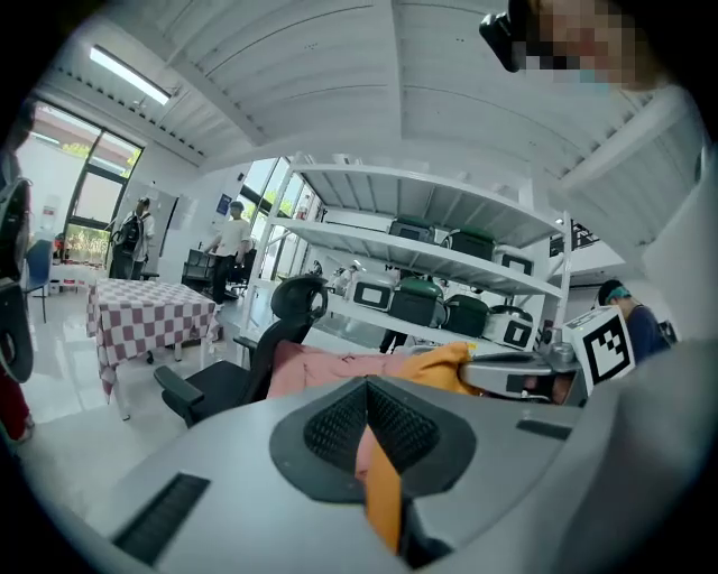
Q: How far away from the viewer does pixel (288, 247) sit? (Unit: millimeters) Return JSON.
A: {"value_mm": 5828}
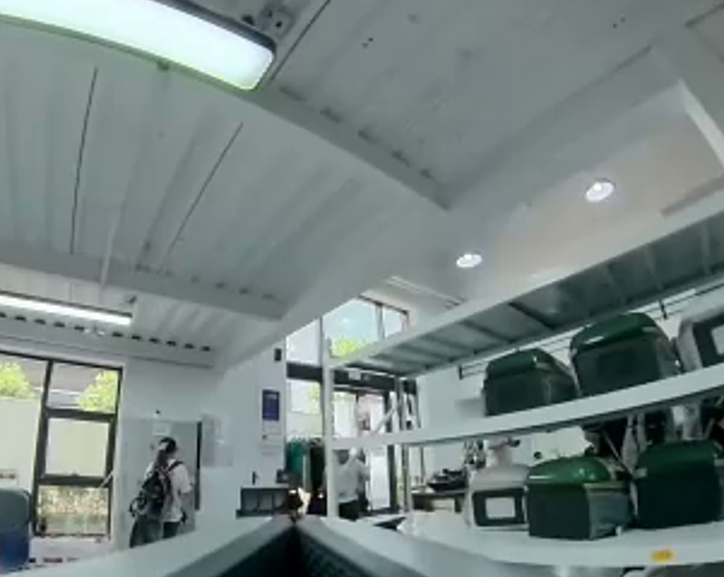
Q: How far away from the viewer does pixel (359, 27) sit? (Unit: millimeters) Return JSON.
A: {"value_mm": 1332}
